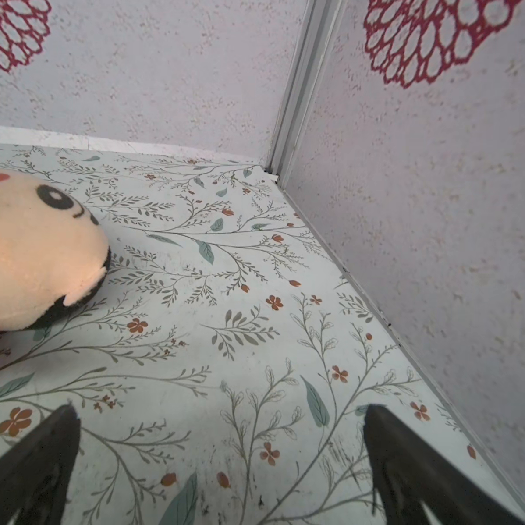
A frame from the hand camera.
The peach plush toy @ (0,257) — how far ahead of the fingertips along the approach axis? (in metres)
0.084 metres

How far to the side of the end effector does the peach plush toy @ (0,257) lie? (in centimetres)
left: 12.7 centimetres

